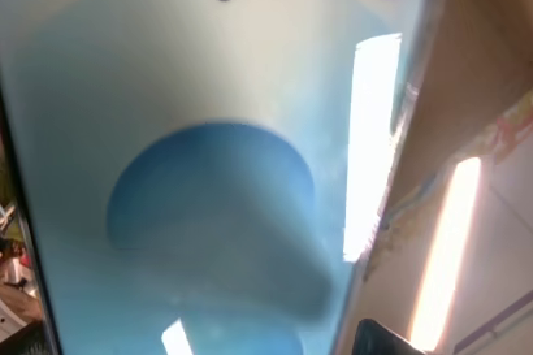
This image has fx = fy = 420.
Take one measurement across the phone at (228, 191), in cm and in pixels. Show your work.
Actual span ≈ 6.8 cm
Edges: (16, 191), (384, 191)
Apparent span = 384 - 16 = 368 px
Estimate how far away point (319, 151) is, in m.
0.08
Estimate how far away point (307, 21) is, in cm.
6.6
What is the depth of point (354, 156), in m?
0.08
